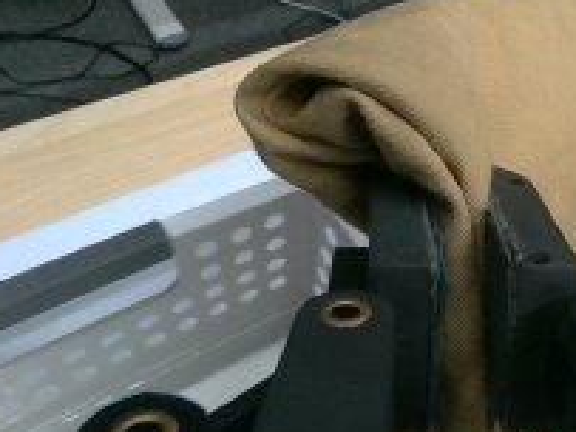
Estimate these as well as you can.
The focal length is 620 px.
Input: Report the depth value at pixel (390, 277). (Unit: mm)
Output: 75 mm
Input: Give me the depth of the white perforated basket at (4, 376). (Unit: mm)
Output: 250 mm
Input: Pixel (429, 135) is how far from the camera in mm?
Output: 86 mm
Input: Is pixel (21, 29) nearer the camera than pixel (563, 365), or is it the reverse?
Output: pixel (563, 365)
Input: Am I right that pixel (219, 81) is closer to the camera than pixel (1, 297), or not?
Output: no
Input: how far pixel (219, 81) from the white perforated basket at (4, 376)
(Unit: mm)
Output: 251 mm
